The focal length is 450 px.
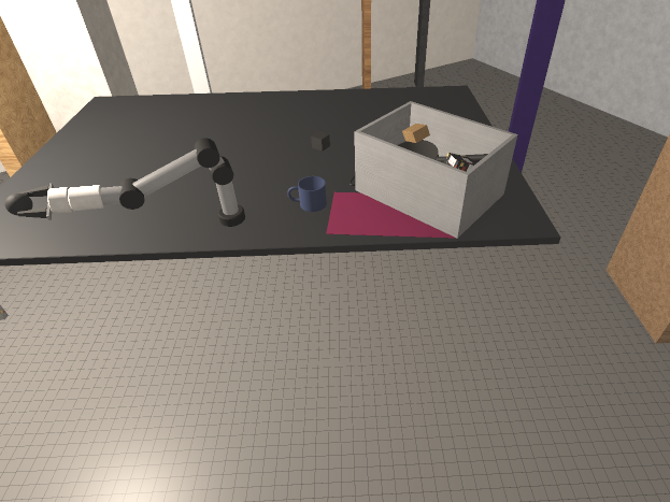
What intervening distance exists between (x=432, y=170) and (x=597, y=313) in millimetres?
1493

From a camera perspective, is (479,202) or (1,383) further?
(1,383)

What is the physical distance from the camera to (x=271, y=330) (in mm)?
2207

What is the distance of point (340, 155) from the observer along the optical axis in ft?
5.590

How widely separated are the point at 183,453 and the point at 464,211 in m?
1.406

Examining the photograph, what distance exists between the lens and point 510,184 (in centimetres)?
150.7

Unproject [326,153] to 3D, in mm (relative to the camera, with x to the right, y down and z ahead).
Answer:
(-31, -383, 1721)

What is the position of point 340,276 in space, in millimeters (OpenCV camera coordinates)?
(34, 136, 2456)

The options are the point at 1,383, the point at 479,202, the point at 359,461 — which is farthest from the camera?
the point at 1,383

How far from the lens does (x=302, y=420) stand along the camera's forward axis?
185.5 cm

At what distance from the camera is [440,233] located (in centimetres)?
132.7

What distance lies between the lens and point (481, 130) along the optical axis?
1.385 meters

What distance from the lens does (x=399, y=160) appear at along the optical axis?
4.283 feet

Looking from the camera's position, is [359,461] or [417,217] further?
[359,461]

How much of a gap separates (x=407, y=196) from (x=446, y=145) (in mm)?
294

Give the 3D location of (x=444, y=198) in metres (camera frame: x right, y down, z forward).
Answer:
(0.316, -0.153, 1.260)

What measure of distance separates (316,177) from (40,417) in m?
1.551

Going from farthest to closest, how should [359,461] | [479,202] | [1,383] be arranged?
[1,383], [359,461], [479,202]

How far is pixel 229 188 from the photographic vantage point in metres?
1.332

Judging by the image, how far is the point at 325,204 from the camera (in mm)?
1451

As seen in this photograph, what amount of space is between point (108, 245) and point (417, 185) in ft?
3.064

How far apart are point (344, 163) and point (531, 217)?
0.685 m
